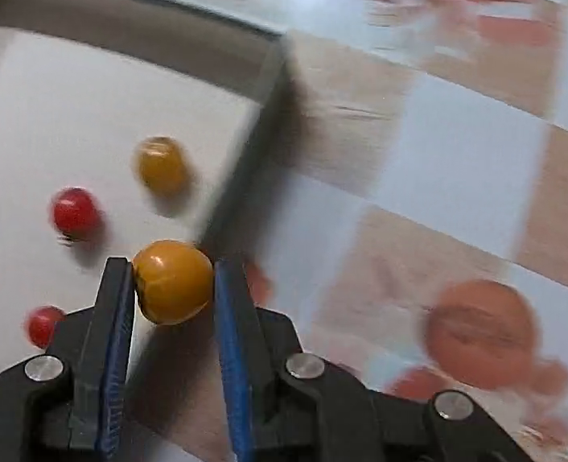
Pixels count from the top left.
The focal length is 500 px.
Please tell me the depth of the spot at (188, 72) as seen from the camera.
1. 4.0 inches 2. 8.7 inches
2.
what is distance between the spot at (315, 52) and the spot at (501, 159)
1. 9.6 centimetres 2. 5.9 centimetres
1.
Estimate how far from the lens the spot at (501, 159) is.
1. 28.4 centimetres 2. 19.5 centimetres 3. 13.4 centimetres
2.
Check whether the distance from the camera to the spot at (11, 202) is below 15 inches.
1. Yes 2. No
1.
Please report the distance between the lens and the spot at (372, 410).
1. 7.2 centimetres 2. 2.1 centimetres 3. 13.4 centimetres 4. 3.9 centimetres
1.
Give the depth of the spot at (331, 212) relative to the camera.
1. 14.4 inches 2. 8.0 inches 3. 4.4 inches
2.
